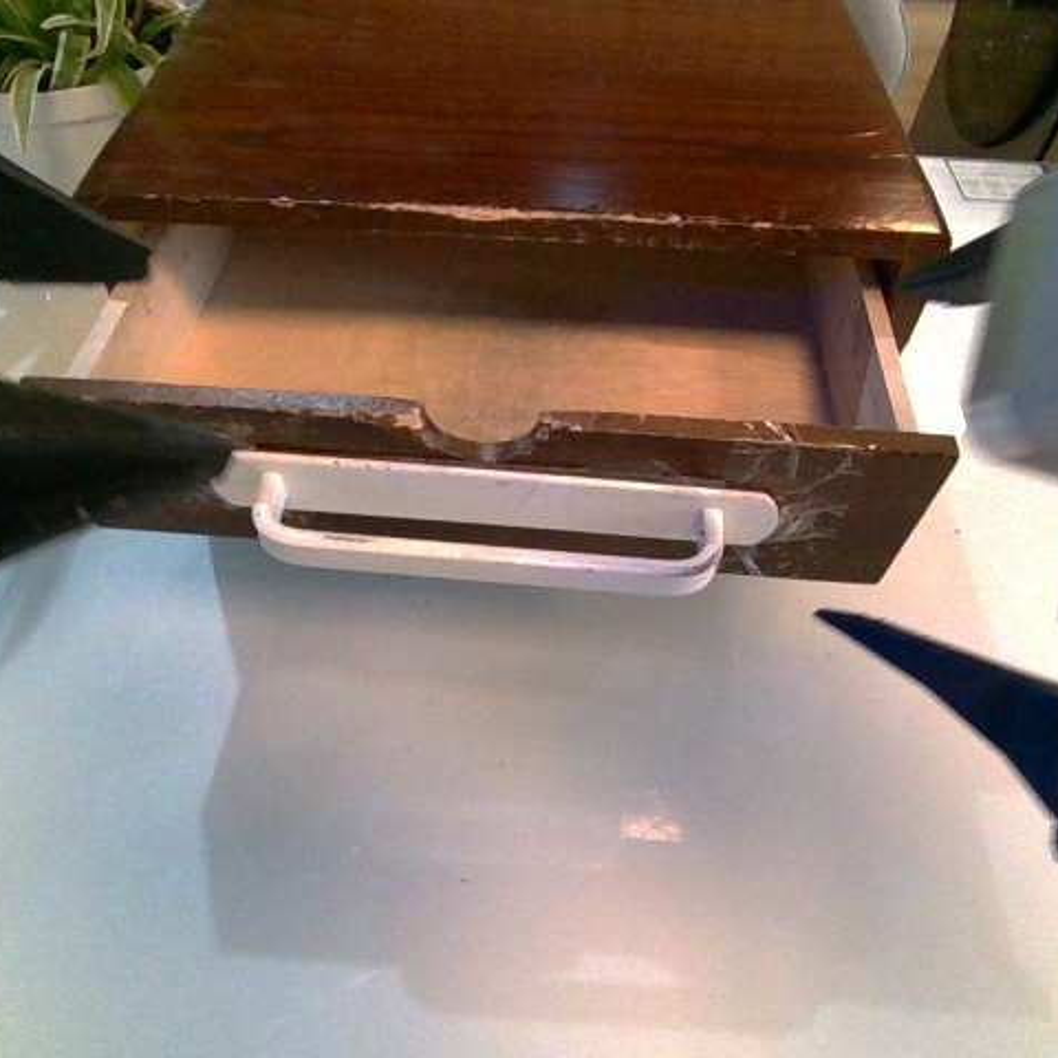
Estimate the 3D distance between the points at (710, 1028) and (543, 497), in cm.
23.9
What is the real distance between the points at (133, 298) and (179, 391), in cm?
9.2
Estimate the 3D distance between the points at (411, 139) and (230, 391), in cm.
15.7
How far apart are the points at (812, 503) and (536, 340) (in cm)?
16.5
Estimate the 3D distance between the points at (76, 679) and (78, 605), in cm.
4.0
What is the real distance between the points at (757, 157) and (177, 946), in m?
0.427
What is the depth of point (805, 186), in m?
0.364
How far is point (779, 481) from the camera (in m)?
0.312
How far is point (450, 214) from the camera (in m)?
0.350
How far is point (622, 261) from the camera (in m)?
0.370
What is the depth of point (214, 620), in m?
0.491
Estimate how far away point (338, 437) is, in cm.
30.3
